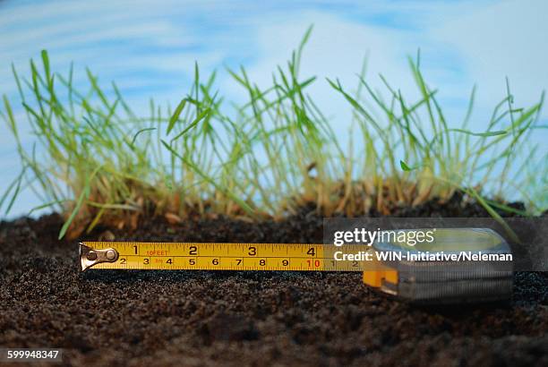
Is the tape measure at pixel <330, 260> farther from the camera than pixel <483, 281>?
Yes

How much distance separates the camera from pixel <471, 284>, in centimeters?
33.7

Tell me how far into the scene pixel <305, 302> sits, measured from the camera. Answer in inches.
13.6

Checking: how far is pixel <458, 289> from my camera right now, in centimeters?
33.5

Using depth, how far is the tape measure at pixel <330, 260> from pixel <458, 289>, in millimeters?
77

